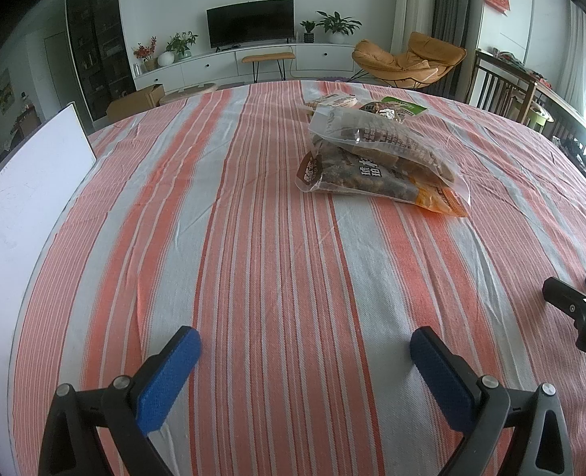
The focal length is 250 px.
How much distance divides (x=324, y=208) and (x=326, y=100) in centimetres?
18.7

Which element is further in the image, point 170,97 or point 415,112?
point 170,97

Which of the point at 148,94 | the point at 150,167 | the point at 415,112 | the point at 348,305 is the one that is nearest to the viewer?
the point at 348,305

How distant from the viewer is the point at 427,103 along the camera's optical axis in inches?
12.48

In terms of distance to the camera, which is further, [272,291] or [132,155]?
[132,155]

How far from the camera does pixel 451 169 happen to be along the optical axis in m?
0.147

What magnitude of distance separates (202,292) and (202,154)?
0.150m

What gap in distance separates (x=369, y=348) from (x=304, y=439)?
0.051m

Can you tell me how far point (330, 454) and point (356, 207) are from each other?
14.4 centimetres

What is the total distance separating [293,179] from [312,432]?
16.2cm

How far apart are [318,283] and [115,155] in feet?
1.014

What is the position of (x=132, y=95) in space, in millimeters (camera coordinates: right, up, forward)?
(-1532, 1383, 1701)

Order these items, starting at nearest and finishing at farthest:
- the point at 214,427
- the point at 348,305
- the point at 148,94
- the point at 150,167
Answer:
the point at 214,427
the point at 348,305
the point at 150,167
the point at 148,94

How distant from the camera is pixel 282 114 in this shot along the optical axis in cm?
26.7

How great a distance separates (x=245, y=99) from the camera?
1.039 feet

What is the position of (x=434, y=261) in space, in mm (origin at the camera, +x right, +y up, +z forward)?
(85, -13, 132)

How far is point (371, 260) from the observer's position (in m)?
0.135

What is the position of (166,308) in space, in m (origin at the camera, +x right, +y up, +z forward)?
(-0.070, -0.037, 0.120)

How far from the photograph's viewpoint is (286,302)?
0.121 meters

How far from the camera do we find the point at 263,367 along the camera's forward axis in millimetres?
100

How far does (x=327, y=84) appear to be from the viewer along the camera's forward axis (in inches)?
13.69

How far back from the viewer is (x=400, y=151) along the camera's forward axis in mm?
157

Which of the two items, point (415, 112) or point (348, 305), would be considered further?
point (415, 112)
